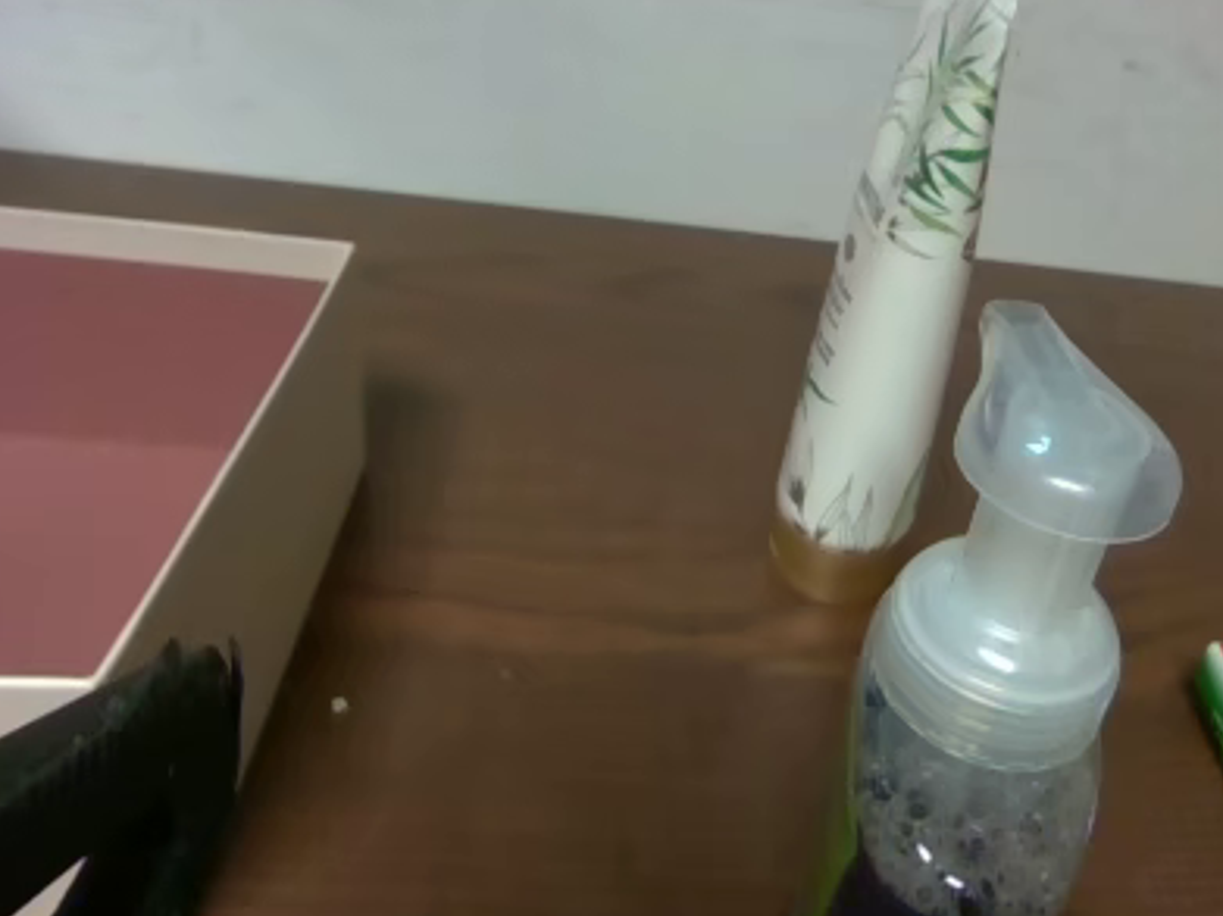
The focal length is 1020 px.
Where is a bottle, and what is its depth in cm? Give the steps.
Position in the image: (989, 648)
Endpoints: (881, 606), (1117, 668)
Size in pixels = √((1117 − 881)² + (668 − 606)²) = 244 px
Physical size ≈ 4.1 cm
Depth = focal length × physical size ÷ size in pixels = 1020 × 4.1 ÷ 244 = 17.1 cm
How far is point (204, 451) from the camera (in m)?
0.373
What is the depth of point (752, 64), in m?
0.570
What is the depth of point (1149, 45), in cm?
57.4
